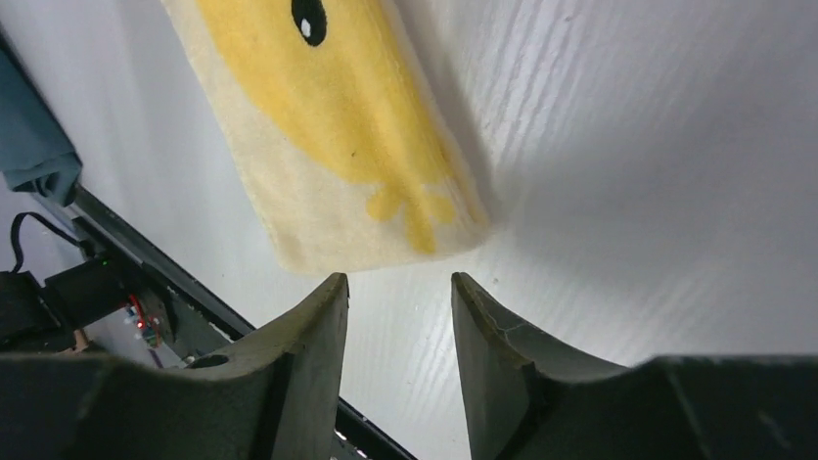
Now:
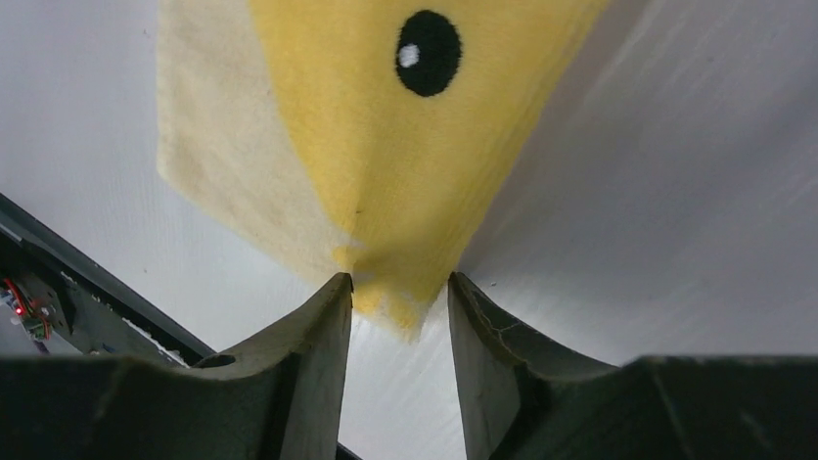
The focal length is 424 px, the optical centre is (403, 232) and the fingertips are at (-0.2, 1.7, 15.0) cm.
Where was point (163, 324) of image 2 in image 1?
[238, 327]
